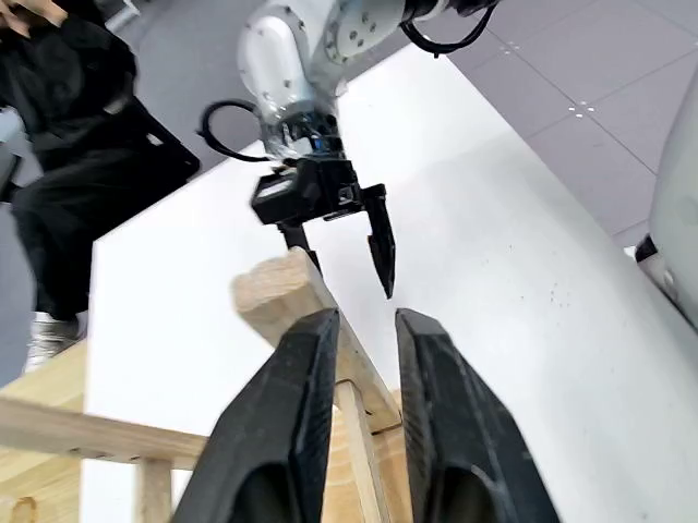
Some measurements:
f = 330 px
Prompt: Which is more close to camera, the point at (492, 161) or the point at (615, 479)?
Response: The point at (615, 479) is nearer.

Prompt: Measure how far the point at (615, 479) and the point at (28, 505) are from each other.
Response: Around 27.9 inches, point to point.

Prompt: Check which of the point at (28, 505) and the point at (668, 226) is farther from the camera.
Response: Probably the point at (28, 505).

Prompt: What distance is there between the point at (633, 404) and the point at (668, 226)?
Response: Close to 5.6 inches.

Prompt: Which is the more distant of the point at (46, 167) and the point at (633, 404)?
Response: The point at (46, 167) sits farther back.

